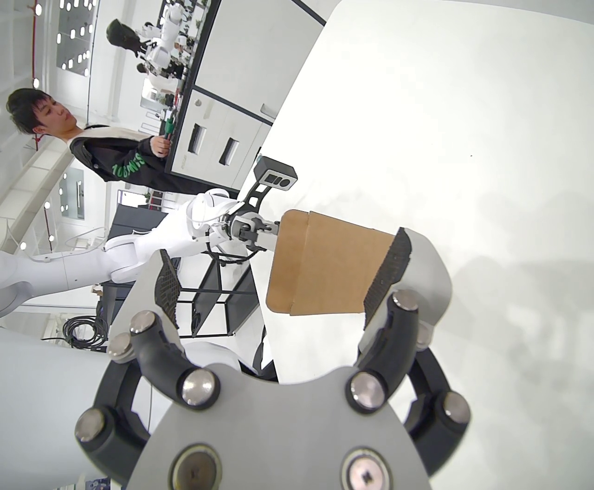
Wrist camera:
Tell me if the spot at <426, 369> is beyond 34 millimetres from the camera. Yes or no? yes
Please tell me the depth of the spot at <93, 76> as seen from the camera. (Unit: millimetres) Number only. 4240
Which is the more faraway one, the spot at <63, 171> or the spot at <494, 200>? spot at <63, 171>
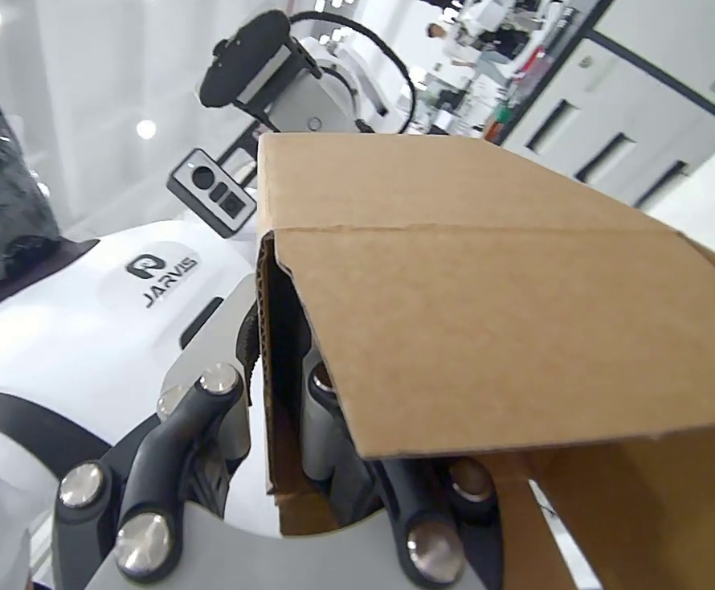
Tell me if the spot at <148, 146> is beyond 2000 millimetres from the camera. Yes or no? yes
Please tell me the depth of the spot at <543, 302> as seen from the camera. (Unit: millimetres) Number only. 80
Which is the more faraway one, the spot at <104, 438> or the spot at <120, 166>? spot at <120, 166>
